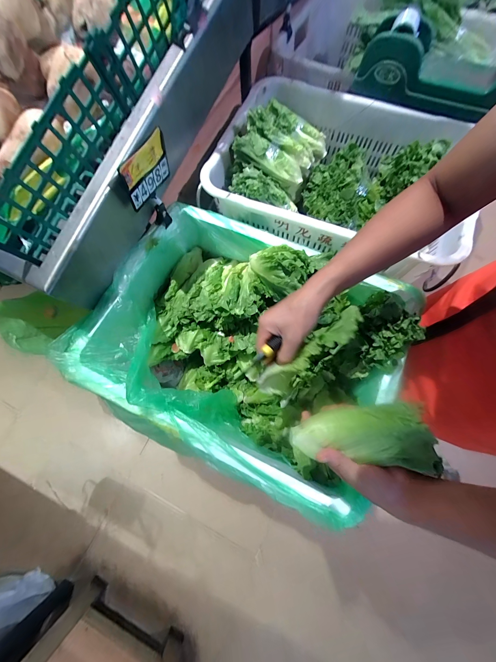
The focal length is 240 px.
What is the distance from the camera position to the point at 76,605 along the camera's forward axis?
768 millimetres

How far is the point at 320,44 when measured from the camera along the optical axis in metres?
0.790

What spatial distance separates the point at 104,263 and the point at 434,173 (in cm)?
53.9

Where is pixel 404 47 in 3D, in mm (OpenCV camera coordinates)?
(335, -607, 513)

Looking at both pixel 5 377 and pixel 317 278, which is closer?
pixel 317 278

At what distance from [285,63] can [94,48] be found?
1.732 ft

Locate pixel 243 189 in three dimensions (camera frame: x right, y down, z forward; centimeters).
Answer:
(-1.1, -33.5, 56.5)

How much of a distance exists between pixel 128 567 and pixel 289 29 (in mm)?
1823

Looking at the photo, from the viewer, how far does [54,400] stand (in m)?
1.104

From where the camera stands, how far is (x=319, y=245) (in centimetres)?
57.9

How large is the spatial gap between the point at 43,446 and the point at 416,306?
141.9 centimetres

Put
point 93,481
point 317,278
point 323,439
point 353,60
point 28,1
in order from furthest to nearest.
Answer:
point 93,481 → point 353,60 → point 28,1 → point 317,278 → point 323,439

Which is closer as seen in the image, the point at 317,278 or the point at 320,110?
the point at 317,278

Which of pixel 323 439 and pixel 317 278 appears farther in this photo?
pixel 317 278

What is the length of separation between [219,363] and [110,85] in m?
0.578

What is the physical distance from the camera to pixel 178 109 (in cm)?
48.4

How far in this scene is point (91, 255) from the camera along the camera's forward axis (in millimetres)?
440

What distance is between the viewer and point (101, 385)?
440 millimetres

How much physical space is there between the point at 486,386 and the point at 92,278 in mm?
708

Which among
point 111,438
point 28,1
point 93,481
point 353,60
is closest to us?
point 28,1

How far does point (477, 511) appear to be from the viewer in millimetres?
247

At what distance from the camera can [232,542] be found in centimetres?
91.2

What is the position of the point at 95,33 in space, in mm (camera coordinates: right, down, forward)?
(-236, -463, 372)
